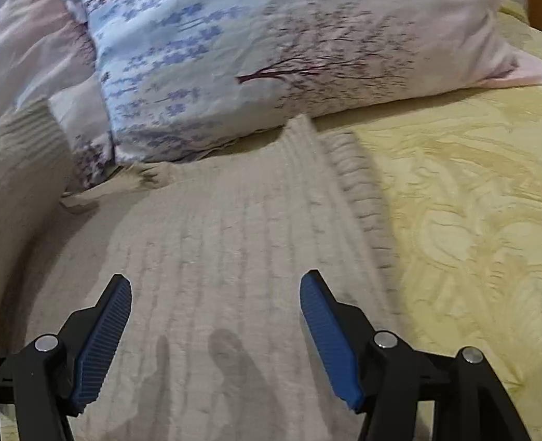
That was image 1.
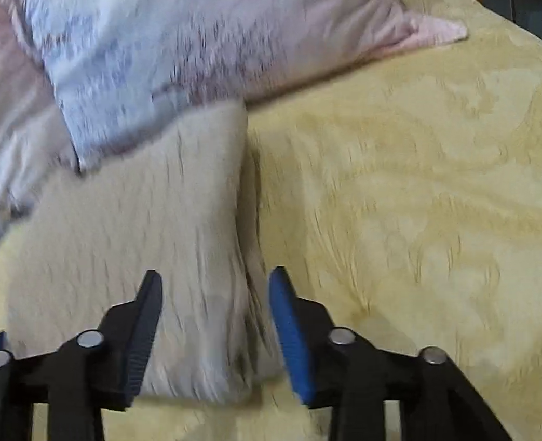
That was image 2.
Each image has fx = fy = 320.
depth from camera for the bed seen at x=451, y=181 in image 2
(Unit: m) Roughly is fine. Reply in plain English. Looking through the camera, the bed seen at x=451, y=181 in image 2 is about 0.18 metres away.
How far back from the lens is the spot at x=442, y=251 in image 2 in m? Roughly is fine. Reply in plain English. Measured from the camera, the spot at x=442, y=251 in image 2 is 0.16 metres away.
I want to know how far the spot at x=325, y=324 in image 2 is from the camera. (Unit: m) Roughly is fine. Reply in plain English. The distance between the lens and the spot at x=325, y=324 in image 2 is 0.09 metres.
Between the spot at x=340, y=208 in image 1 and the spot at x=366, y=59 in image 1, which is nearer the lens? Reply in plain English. Of the spot at x=366, y=59 in image 1 and the spot at x=340, y=208 in image 1, the lower depth value goes to the spot at x=340, y=208 in image 1.
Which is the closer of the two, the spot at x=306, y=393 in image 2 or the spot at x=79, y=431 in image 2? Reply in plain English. Of the two, the spot at x=306, y=393 in image 2 and the spot at x=79, y=431 in image 2, the one nearest the camera is the spot at x=79, y=431 in image 2.
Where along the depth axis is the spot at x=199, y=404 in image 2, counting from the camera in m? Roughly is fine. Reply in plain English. The spot at x=199, y=404 in image 2 has a depth from the camera of 0.16 metres.
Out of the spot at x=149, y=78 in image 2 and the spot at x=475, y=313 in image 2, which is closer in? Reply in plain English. Comparing the spot at x=149, y=78 in image 2 with the spot at x=475, y=313 in image 2, the nearer to the camera is the spot at x=475, y=313 in image 2.
